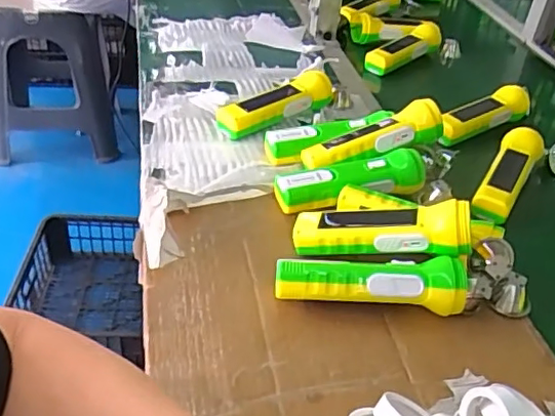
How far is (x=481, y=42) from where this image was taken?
114.4 cm

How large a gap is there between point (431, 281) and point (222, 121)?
0.33 metres

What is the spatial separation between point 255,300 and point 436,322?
0.514 feet

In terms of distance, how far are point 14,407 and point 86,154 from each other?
1.60 m

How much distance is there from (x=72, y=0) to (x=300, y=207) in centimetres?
100.6

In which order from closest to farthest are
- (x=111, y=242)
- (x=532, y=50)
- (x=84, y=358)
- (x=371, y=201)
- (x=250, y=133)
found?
(x=84, y=358), (x=371, y=201), (x=250, y=133), (x=532, y=50), (x=111, y=242)

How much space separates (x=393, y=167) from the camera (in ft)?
2.03

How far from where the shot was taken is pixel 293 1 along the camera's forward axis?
104.4 cm

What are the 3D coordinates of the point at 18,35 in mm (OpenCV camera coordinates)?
(-587, -393, 1380)

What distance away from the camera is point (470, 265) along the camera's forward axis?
523 mm

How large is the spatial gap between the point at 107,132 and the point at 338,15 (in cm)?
104.8

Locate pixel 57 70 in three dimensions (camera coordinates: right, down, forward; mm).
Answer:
(-664, -418, 1832)

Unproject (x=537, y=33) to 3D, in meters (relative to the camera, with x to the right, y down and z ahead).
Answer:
(0.405, -0.273, 0.910)

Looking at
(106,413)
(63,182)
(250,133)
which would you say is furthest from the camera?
(63,182)

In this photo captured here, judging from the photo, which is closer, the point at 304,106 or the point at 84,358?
the point at 84,358

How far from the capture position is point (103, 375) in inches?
11.88

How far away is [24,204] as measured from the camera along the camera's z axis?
1.75 m

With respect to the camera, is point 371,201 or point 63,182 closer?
point 371,201

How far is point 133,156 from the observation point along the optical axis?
183.1cm

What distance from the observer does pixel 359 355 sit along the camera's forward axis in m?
0.48

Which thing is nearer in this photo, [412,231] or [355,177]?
[412,231]

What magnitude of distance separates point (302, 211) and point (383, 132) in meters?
0.13

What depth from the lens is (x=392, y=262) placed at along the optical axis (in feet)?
1.65
